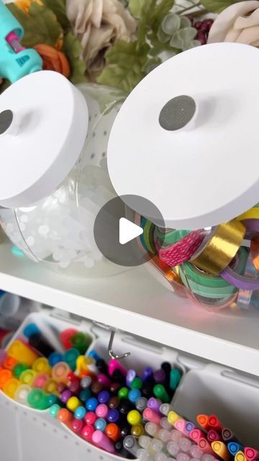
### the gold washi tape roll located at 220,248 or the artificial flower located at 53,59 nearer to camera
The gold washi tape roll.

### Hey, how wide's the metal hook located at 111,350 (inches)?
0.8 inches.

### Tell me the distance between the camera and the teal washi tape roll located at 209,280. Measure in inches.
16.1 inches.

